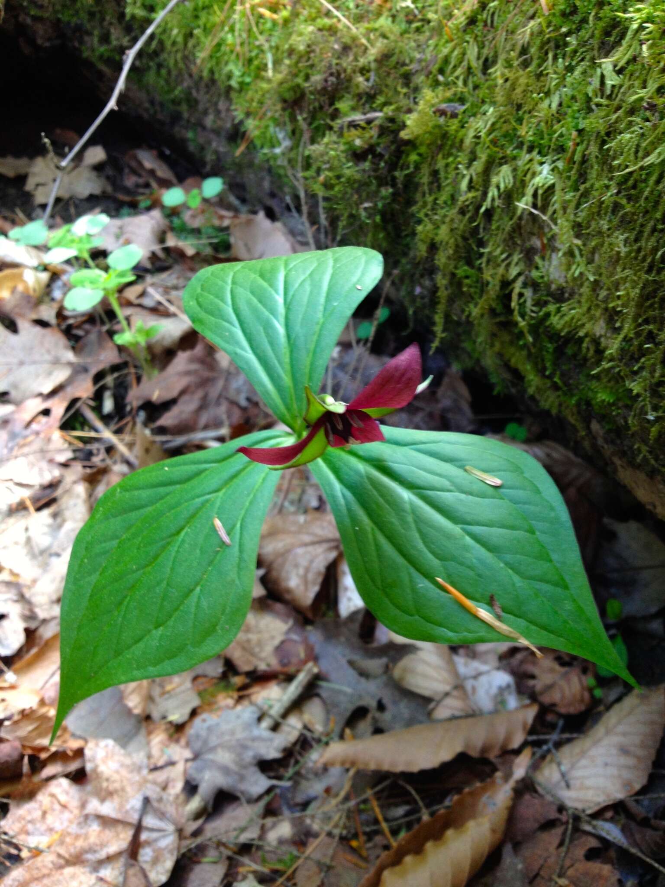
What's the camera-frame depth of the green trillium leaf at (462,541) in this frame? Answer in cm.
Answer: 22.0
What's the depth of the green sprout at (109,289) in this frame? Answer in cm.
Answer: 37.5
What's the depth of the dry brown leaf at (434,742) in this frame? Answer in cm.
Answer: 28.0
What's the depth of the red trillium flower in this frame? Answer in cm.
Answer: 22.1
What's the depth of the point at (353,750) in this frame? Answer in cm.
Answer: 28.0
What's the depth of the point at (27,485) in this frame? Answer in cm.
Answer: 34.8
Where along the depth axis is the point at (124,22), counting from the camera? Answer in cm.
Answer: 45.2
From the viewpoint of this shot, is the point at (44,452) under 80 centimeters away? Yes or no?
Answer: yes
